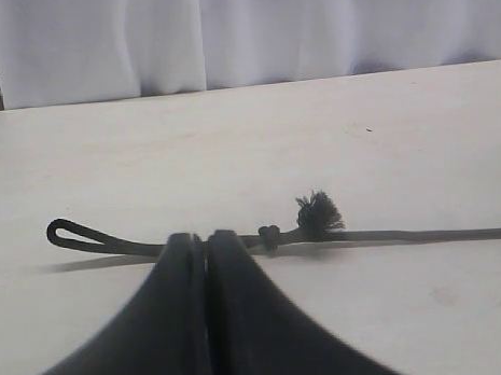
1. How far is the fingertip position from the tuft seen at (320, 212), in metres? Leave out the unit.
0.334
